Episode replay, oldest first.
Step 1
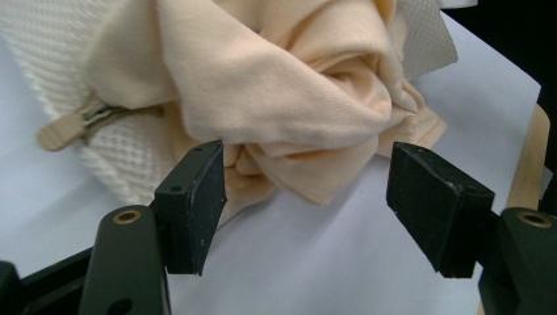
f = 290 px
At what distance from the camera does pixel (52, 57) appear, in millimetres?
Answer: roughly 125 mm
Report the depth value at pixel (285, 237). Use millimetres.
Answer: roughly 152 mm
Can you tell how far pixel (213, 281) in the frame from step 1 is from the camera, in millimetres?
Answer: roughly 133 mm
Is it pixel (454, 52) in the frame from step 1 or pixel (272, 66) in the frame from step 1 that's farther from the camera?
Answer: pixel (454, 52) in the frame from step 1
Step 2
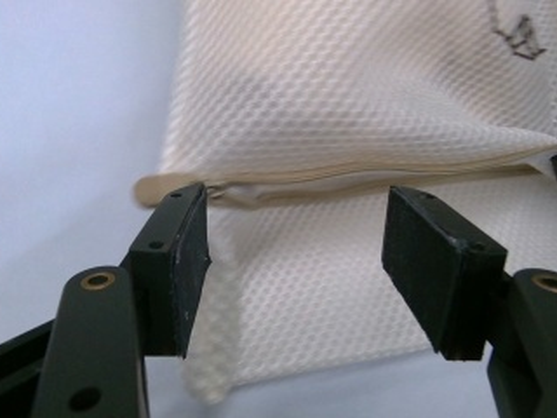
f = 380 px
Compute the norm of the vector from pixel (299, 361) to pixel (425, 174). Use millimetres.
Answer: roughly 95 mm
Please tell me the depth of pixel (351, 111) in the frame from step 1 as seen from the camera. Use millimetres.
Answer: roughly 96 mm
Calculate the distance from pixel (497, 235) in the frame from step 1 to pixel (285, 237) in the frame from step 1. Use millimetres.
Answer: roughly 102 mm
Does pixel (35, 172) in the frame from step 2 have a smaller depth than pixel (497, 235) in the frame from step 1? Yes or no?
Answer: no
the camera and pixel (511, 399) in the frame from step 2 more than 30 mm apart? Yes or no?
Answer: yes
